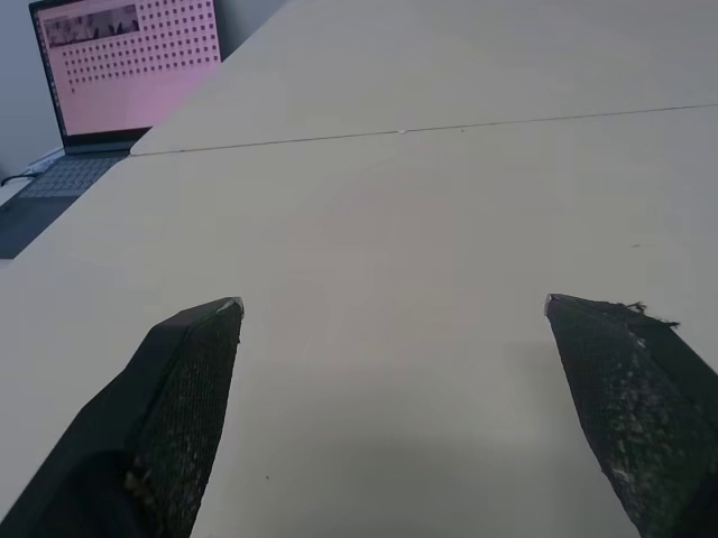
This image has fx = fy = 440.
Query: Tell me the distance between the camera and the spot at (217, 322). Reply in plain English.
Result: I'd estimate 0.085 m.
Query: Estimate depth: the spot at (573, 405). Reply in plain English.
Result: Approximately 0.091 m.
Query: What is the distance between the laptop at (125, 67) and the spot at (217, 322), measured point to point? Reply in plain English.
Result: Straight line: 0.751 m.
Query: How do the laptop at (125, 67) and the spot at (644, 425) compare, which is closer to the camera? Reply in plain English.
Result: That would be the spot at (644, 425).
